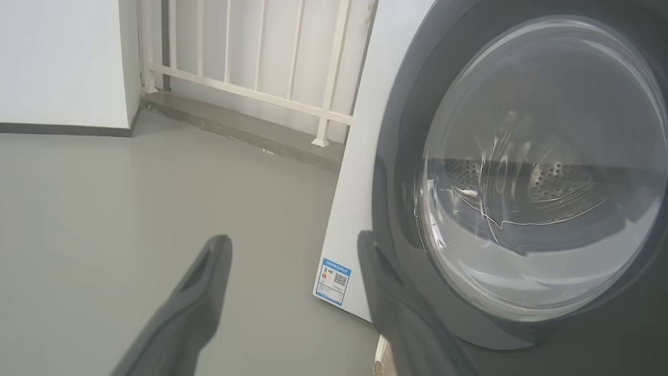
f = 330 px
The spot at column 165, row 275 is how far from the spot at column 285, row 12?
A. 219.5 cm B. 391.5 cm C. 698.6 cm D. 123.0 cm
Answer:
D.
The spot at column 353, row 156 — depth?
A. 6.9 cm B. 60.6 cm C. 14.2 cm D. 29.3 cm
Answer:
B.
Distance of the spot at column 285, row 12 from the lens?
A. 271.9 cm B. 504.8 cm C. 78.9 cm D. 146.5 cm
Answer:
D.
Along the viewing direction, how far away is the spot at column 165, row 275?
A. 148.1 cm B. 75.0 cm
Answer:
B.
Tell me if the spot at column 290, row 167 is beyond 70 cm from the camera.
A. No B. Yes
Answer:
B.
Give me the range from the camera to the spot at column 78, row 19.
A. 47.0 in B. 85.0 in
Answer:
A.
